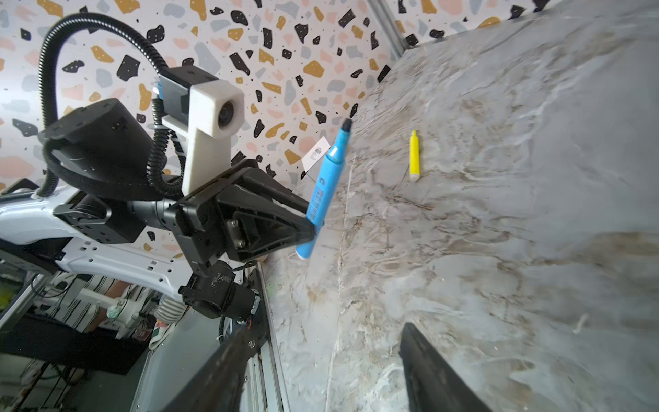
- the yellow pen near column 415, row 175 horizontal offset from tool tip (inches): right 5.7
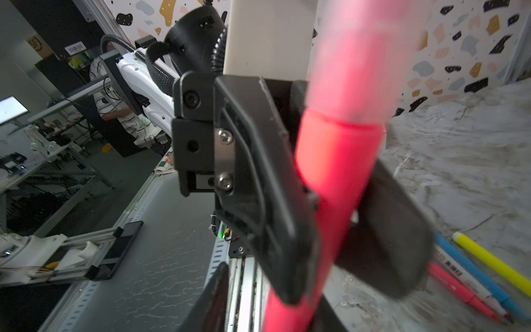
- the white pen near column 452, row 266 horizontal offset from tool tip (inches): right 10.5
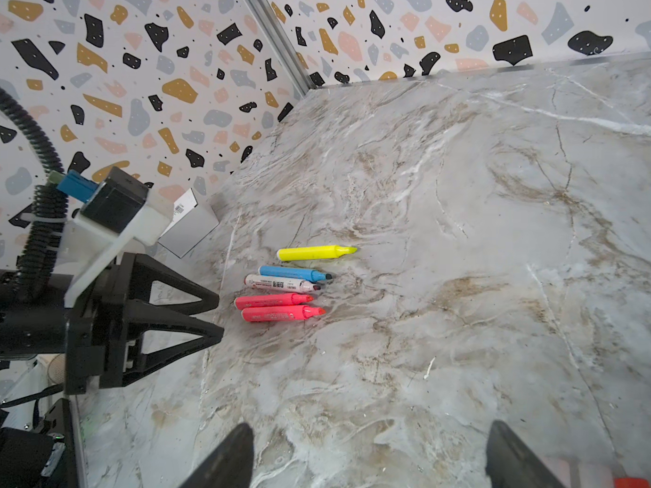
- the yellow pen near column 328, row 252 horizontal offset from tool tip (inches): left 2.1
